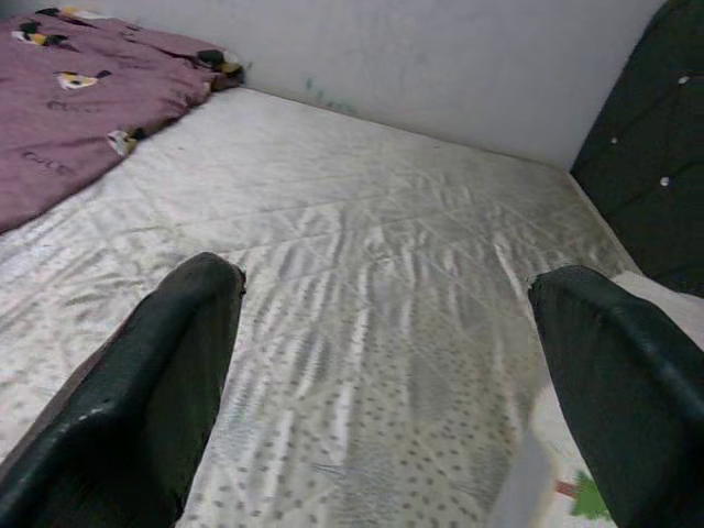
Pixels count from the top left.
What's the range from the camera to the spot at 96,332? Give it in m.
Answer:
around 0.528 meters
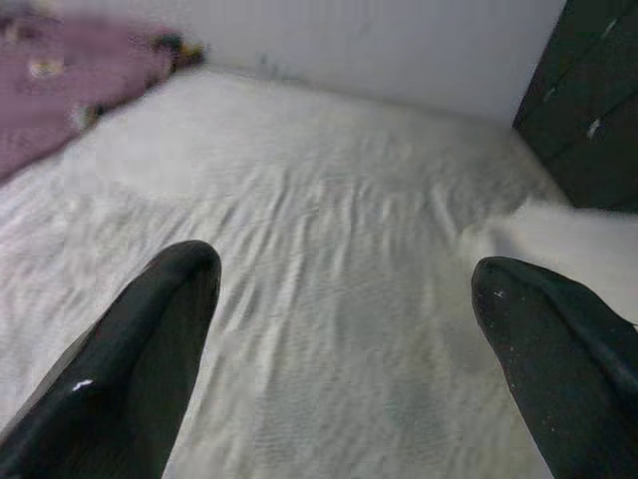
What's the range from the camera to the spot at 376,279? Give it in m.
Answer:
around 0.625 meters
